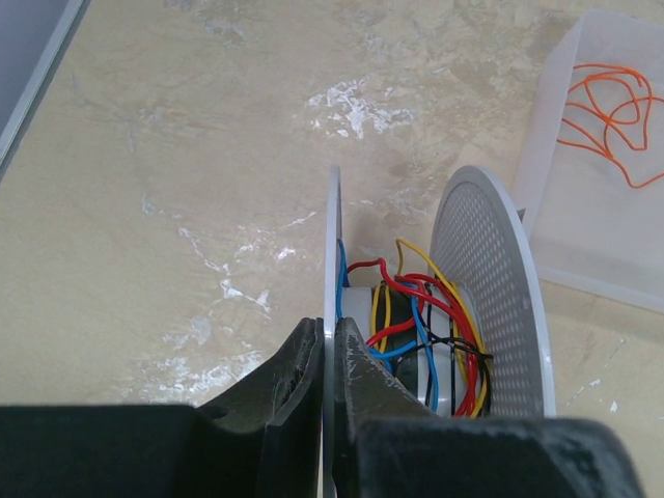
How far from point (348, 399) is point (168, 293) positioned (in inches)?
10.95

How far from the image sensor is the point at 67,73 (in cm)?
34.7

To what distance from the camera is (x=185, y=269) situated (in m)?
0.330

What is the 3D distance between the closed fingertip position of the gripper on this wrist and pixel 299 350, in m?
0.039

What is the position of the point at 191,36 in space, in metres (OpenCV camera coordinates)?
(-0.107, -0.161, 0.345)

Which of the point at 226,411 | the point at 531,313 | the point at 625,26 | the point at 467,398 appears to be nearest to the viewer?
the point at 226,411

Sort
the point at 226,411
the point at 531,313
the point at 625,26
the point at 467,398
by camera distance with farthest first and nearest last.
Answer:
the point at 625,26 → the point at 467,398 → the point at 531,313 → the point at 226,411

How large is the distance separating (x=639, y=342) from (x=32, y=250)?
1.479 feet

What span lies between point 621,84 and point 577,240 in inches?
4.92

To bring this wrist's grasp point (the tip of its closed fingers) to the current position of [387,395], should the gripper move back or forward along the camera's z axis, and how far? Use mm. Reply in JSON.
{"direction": "back", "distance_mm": 66}

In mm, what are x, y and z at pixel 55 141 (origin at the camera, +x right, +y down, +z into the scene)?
(-207, -80, 343)

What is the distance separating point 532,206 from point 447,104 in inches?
4.02

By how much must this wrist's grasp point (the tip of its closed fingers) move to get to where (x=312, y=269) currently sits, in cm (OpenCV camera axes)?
(-1.3, -1.2, 17.8)

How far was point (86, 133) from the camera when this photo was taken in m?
0.342

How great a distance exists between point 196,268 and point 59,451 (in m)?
0.308

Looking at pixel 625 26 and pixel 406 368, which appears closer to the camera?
pixel 406 368

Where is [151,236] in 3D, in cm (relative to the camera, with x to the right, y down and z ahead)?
(-13.2, -0.9, 33.3)

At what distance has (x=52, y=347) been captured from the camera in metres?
0.330

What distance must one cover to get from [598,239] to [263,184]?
0.251m

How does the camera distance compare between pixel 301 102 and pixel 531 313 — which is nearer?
pixel 531 313

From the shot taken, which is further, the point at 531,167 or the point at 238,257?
the point at 238,257

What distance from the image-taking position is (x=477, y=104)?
0.330m

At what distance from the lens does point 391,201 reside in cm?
32.7

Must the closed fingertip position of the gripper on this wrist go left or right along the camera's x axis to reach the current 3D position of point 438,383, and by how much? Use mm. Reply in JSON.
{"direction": "right", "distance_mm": 44}

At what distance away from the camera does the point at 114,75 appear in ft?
1.132

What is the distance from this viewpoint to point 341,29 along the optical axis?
0.340m

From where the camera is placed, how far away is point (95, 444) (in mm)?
32
